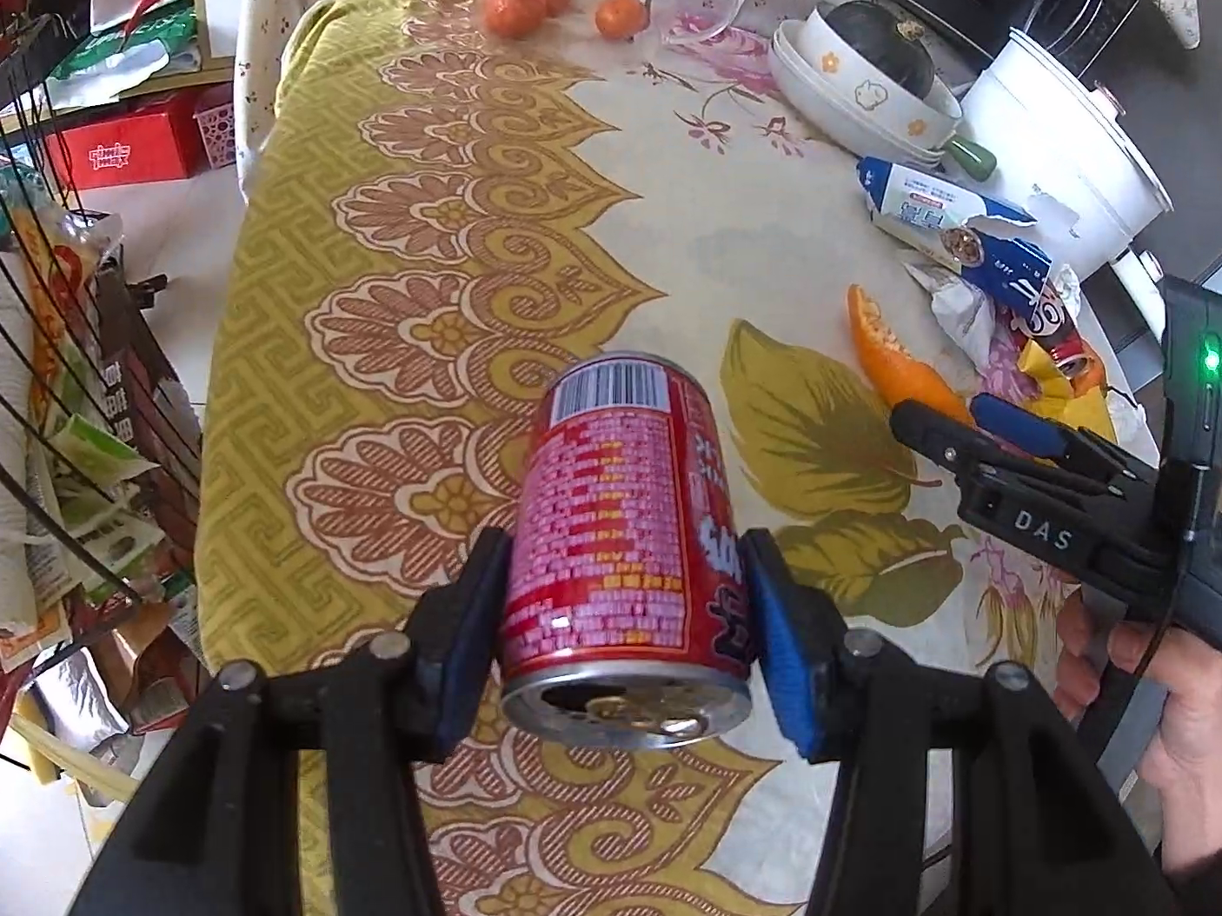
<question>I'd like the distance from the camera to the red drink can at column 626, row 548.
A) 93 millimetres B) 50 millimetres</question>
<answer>A) 93 millimetres</answer>
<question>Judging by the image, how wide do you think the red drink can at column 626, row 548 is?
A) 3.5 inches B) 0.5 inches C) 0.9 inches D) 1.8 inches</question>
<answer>D) 1.8 inches</answer>
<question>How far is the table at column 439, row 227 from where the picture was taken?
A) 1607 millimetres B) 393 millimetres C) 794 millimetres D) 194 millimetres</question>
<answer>D) 194 millimetres</answer>
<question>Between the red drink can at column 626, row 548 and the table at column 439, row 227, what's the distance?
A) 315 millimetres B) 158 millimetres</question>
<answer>B) 158 millimetres</answer>
